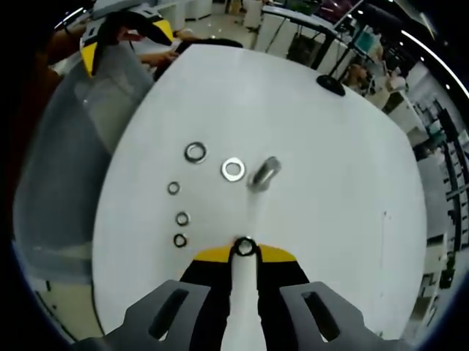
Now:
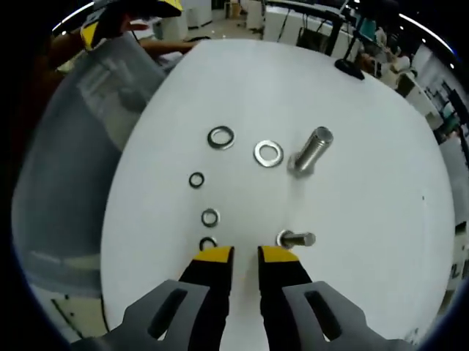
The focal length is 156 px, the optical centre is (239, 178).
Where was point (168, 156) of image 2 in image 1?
[151, 165]
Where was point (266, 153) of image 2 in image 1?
[231, 170]
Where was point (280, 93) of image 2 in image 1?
[254, 112]
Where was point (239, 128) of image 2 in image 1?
[211, 145]
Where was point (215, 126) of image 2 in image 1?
[191, 141]
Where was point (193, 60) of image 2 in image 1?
[180, 67]
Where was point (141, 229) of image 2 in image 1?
[128, 225]
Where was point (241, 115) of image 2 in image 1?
[215, 133]
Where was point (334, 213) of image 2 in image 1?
[286, 223]
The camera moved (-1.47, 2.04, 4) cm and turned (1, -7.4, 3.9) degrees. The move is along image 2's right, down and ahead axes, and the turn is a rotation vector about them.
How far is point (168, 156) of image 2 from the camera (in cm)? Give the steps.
In image 1: (151, 165)
Lens distortion: too large to triangulate
Depth by eye ~ 18.0 cm
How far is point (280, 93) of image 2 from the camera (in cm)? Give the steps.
In image 1: (254, 112)
Lens distortion: too large to triangulate
Depth by eye ~ 22.5 cm
